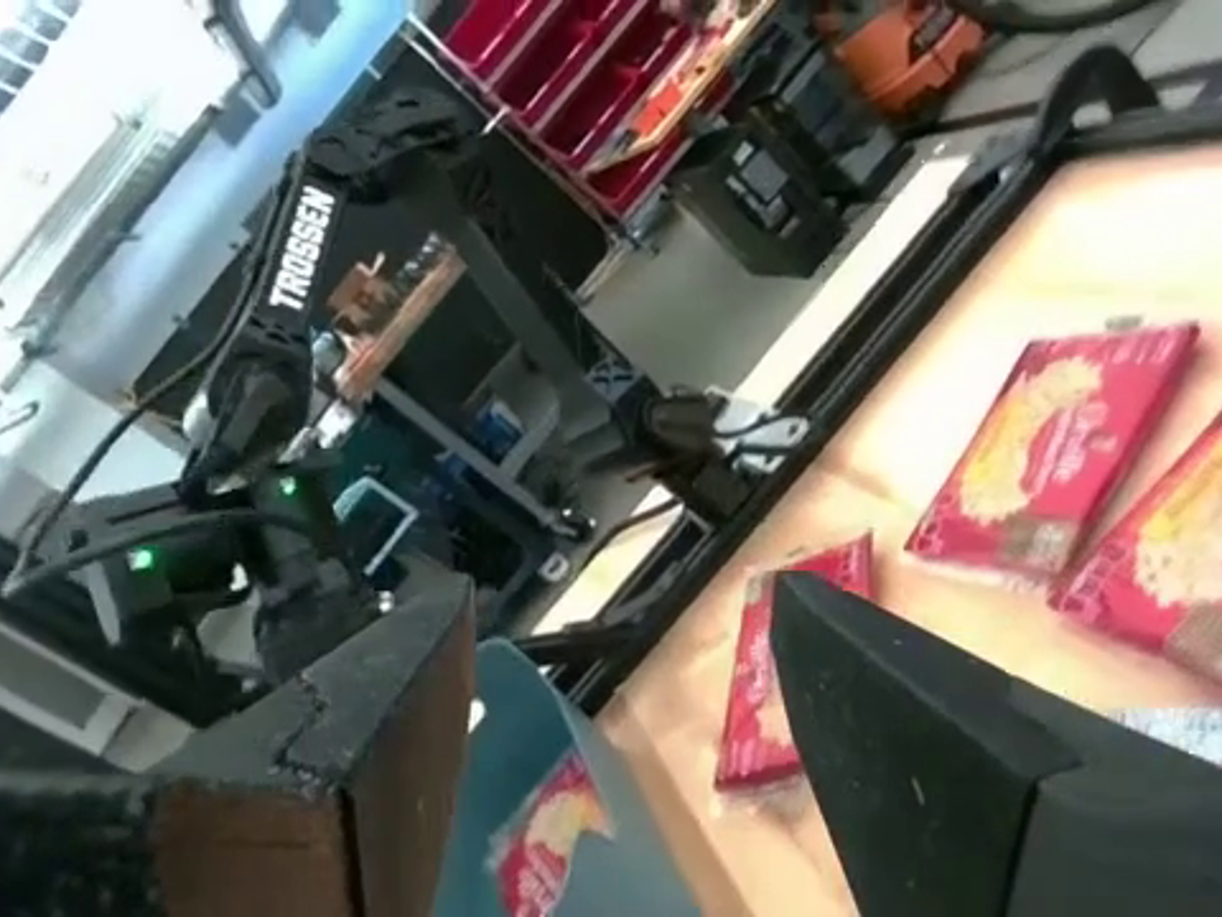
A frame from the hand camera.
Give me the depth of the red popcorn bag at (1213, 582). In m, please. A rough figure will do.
Approximately 0.34m
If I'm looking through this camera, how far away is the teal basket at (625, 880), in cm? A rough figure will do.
Approximately 41cm
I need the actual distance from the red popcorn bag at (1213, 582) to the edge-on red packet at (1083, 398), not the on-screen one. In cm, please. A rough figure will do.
Approximately 14cm
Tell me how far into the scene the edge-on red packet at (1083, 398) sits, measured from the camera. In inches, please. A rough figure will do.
Approximately 18in
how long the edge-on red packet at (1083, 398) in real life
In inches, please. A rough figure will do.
Approximately 6in
